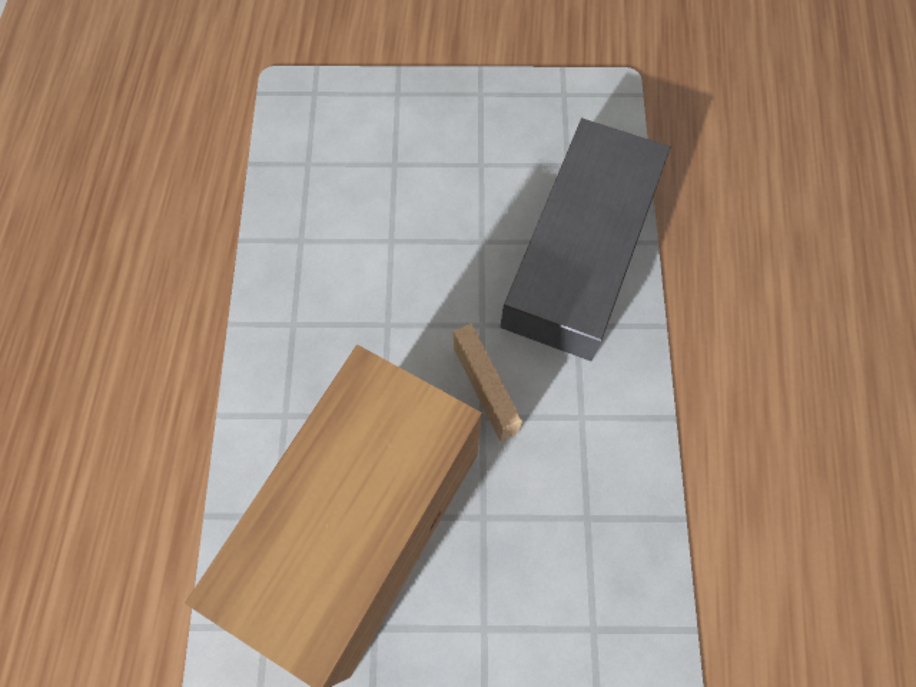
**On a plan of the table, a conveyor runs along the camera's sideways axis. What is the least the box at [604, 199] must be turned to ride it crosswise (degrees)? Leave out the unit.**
22

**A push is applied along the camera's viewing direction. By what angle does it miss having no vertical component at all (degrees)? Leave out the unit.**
69

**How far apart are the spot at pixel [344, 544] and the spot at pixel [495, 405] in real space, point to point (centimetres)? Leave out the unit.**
12

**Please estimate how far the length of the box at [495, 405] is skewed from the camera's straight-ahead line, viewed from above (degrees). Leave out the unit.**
25

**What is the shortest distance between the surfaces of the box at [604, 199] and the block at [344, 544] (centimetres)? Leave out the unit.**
7

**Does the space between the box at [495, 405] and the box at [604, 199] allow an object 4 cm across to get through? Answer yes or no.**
No.

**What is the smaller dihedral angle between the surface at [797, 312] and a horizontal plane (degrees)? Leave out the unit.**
0

